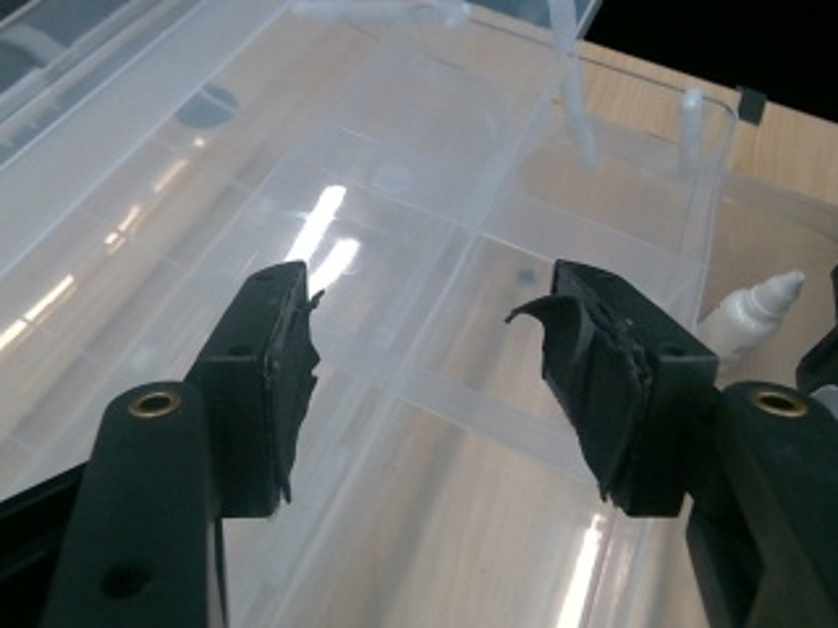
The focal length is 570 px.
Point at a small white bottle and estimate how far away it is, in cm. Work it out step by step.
Position in the image: (739, 323)
Edges: (737, 291), (772, 334)
Span in the image = √((772 - 737)² + (334 - 291)²) = 55 px
Actual span ≈ 2.8 cm
Distance from the camera = focal length × actual span / span in the image = 570 × 2.8 / 55 = 29.0 cm
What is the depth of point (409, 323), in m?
0.35
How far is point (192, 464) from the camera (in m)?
0.06
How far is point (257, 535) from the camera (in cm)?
28.5
